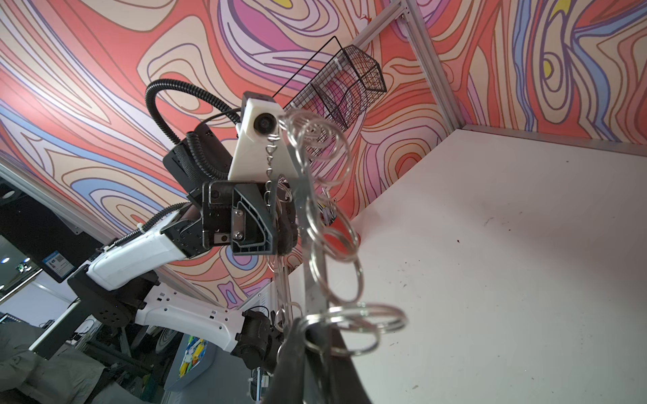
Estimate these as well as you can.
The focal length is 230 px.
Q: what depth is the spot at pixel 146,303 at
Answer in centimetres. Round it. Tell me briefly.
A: Maybe 42 cm.
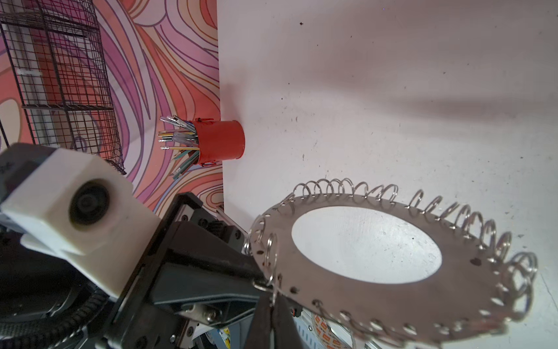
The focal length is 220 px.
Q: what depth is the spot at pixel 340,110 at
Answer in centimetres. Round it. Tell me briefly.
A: Maybe 33 cm.
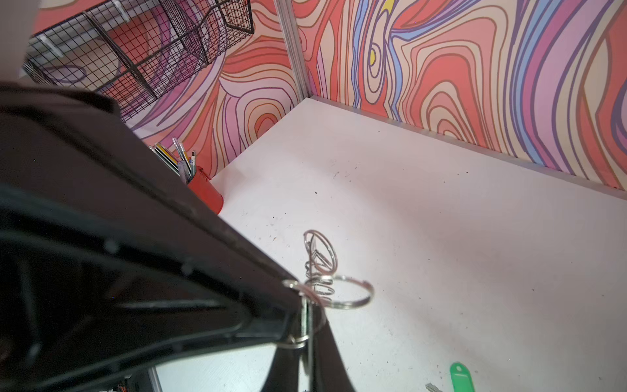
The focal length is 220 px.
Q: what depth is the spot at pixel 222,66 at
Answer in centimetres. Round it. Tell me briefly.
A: Maybe 59 cm.
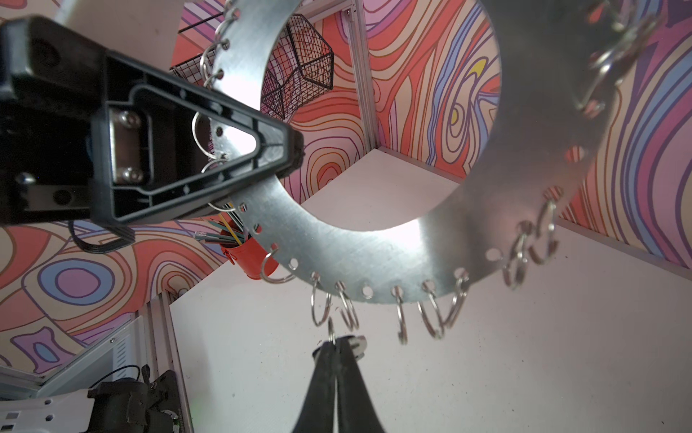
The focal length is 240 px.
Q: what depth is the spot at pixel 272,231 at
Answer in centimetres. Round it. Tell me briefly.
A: Maybe 11 cm.
